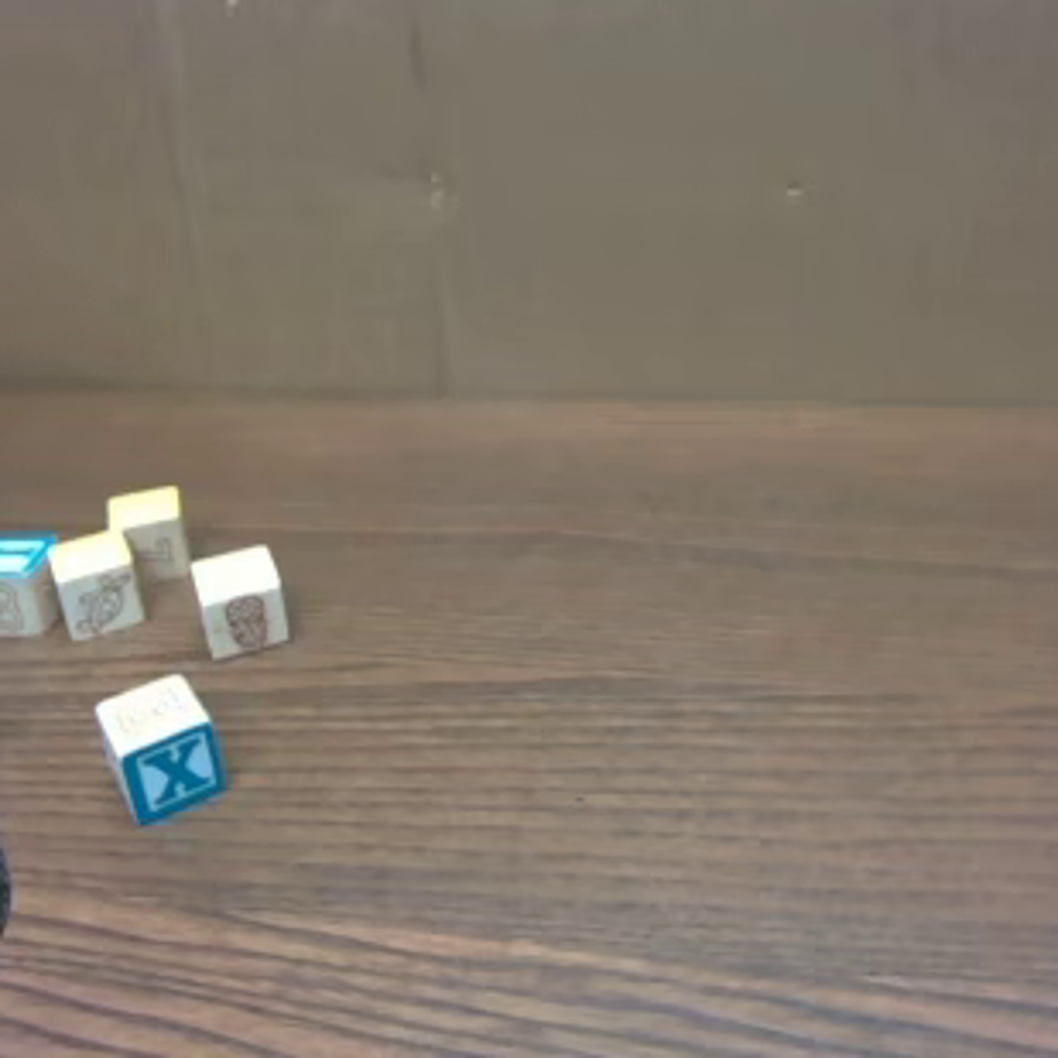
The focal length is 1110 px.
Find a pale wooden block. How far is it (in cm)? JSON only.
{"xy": [241, 583], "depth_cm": 42.9}
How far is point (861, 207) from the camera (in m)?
0.575
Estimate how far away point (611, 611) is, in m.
0.451
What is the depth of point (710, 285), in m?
0.607
